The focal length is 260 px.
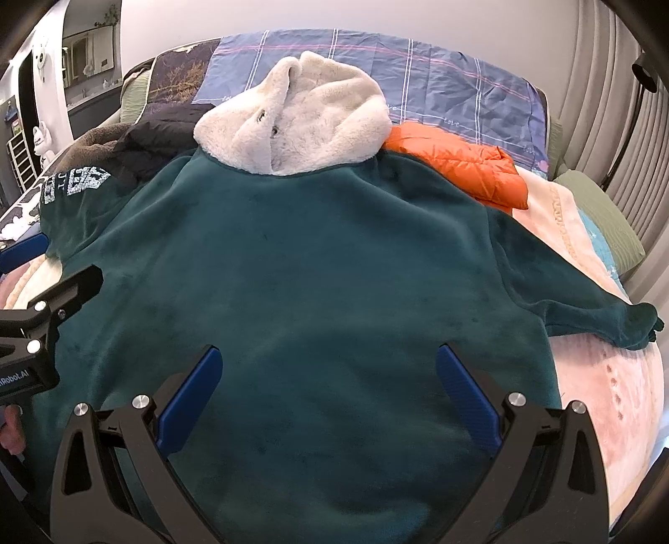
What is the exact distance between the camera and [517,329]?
16.6cm

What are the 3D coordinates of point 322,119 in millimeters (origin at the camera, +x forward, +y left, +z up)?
(272, 12, 184)

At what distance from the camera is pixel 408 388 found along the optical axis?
160 mm

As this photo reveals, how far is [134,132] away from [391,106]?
849mm

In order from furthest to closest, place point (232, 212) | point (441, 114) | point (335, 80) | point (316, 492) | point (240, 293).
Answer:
point (441, 114) → point (335, 80) → point (232, 212) → point (240, 293) → point (316, 492)

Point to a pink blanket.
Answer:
(606,398)

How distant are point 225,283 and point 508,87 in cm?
128.0

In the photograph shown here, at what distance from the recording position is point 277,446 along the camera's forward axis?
5.24 inches

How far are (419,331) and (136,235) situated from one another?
0.309 meters

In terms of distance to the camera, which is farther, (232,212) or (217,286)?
(232,212)

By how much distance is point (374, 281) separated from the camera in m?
0.221

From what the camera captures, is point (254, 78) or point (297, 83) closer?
point (297, 83)

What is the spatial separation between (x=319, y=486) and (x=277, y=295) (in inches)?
5.88

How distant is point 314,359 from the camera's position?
177 millimetres

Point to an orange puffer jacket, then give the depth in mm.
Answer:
(459,168), 274 mm

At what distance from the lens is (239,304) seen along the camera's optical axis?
200mm

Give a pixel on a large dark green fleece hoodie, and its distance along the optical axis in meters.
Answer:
(301, 272), 0.222 meters

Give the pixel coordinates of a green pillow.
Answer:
[601, 222]

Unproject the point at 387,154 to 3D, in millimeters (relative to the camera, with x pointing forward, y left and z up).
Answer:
(285, -68, 143)

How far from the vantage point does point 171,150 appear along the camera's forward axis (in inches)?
12.06

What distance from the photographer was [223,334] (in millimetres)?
182
